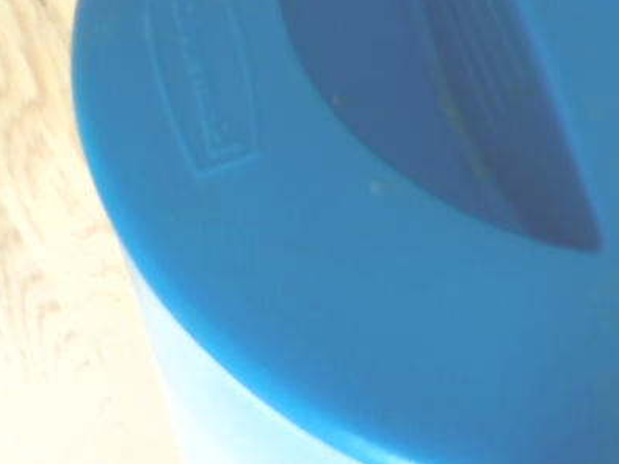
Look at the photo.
range to pixel (130, 380): 16.4 in
depth to pixel (137, 420): 16.8 in
which farther pixel (30, 61) vs pixel (25, 400): pixel (25, 400)
